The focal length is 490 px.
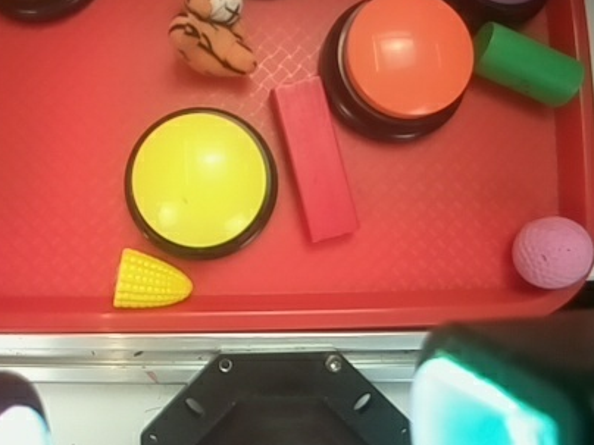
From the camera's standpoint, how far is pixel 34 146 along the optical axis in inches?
11.13

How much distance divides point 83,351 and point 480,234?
259 millimetres

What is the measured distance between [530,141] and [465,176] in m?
0.05

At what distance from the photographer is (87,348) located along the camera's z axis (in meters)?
0.28

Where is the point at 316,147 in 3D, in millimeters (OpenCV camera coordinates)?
(12, -45, 293)

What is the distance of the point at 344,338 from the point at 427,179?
0.11 metres

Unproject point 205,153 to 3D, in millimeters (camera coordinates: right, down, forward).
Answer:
(-50, -38, 264)

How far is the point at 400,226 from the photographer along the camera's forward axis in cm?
31.0

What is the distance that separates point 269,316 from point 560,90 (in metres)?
0.22

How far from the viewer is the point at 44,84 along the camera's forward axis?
28.5cm

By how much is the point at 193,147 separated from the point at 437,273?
0.553 feet

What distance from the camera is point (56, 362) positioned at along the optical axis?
282mm

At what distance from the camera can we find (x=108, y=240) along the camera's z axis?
28.6cm

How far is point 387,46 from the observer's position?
27.6 cm

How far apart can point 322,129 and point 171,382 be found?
0.18m

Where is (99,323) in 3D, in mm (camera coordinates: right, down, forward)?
(-115, 60, 273)

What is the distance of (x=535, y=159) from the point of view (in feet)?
1.07

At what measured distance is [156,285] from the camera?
0.28 meters
